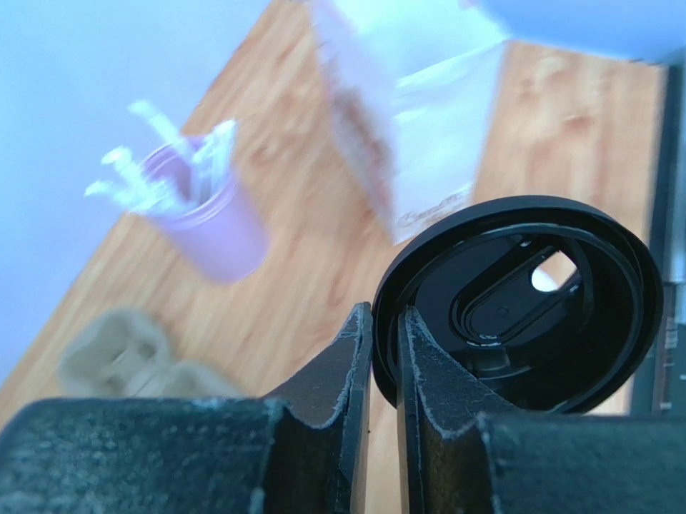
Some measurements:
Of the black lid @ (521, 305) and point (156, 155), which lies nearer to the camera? The black lid @ (521, 305)
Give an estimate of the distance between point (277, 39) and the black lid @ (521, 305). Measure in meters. 0.811 m
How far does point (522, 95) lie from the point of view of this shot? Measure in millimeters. 711 mm
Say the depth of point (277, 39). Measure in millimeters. 836 mm
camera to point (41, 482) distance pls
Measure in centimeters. 3.2 cm
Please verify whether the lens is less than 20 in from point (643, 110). No
